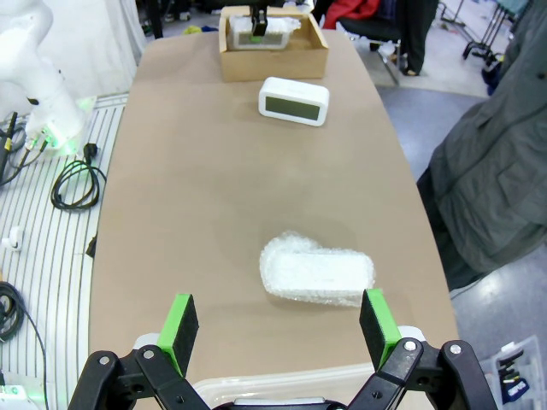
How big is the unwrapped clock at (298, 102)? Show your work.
Actual size ≈ 13.5 cm
Opposite edges: (259, 94), (327, 108)
Size in the image = √((327 - 259)² + (108 - 94)²) = 69 px
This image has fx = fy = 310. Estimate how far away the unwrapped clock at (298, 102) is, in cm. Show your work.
Depth = focal length × actual size / size in the image = 310 × 13.5 / 69 = 60.7 cm
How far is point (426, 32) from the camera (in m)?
1.893
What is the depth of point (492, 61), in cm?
238.4
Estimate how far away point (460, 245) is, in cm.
60.3
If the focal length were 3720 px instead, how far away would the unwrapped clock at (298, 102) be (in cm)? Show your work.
Depth = focal length × actual size / size in the image = 3720 × 13.5 / 69 = 727.8 cm
